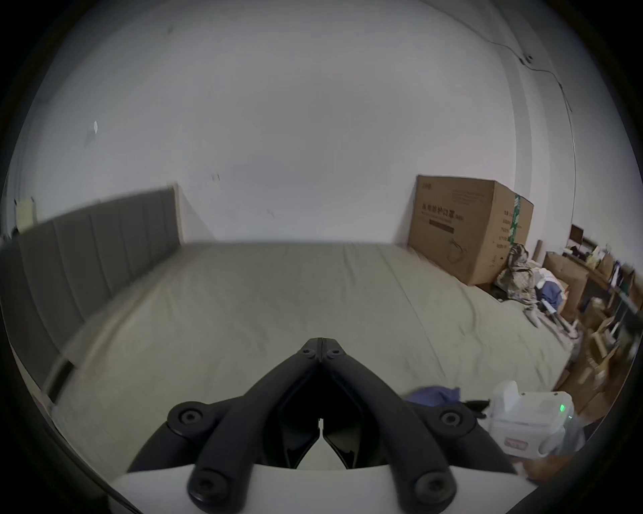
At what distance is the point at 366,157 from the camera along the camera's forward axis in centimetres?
101.2

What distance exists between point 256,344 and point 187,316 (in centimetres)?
23.3

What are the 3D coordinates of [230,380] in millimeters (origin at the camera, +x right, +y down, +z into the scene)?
(-173, 232, 282)

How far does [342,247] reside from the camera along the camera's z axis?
1079 millimetres

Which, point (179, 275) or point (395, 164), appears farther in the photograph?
point (395, 164)

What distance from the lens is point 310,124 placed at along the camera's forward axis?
35.31 inches

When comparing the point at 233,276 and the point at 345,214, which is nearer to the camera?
the point at 233,276

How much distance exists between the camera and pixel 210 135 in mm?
820

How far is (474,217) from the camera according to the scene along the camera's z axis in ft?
2.253

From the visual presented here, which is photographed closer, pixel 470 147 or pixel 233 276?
pixel 233 276

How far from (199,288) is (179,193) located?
2.509 ft

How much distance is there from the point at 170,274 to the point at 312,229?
801 millimetres

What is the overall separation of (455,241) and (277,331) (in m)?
0.919

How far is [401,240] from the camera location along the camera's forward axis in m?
1.256

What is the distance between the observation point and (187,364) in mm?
286

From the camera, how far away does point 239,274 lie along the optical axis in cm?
68.1

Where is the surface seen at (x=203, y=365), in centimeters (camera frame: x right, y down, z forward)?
(-24.2, 22.1, 29.8)
